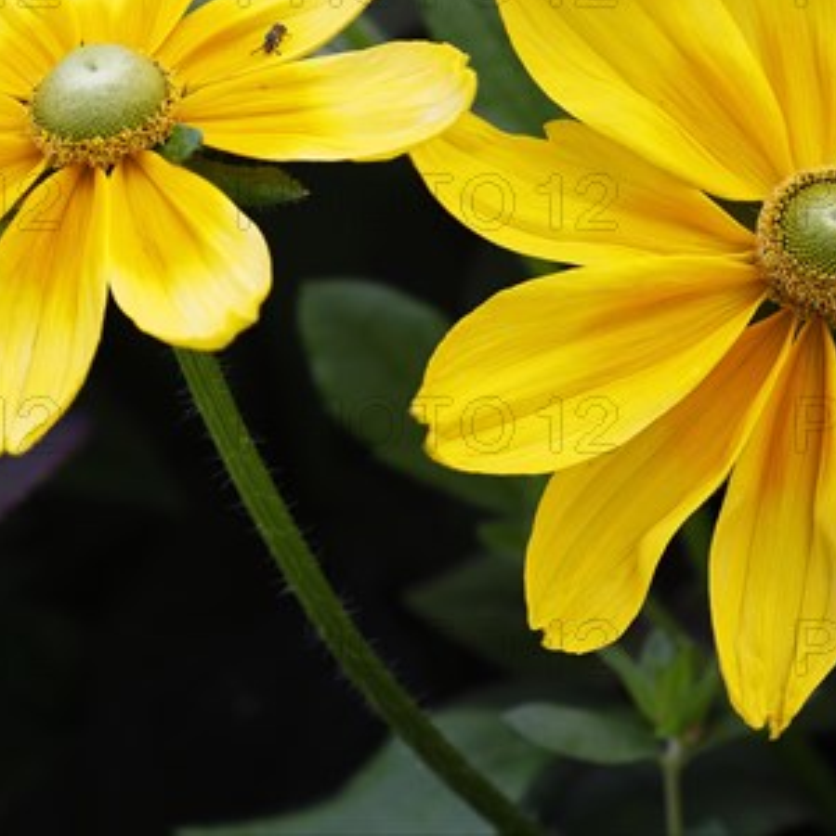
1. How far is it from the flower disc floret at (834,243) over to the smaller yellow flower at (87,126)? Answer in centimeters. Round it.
9 centimetres.
